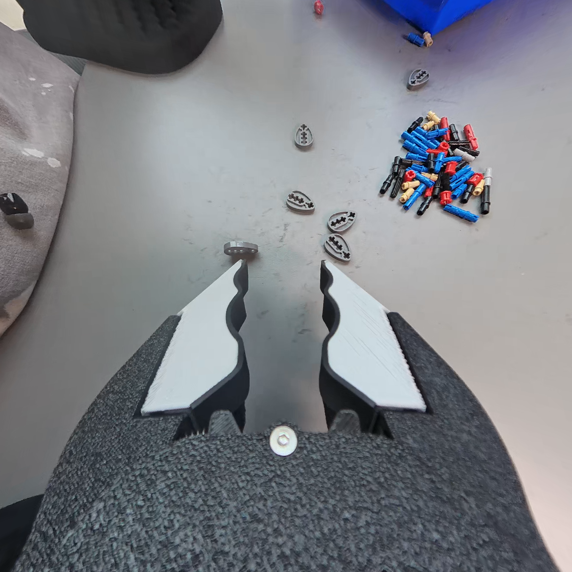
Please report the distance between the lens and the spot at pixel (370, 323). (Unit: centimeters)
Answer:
8.9 cm
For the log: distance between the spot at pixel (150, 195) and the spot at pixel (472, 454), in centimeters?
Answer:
22.7 cm
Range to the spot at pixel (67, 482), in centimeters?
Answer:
4.9 cm
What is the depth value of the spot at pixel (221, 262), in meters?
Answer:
0.173 m
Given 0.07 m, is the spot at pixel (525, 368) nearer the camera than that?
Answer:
no
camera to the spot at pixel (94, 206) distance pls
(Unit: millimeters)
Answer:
186 mm
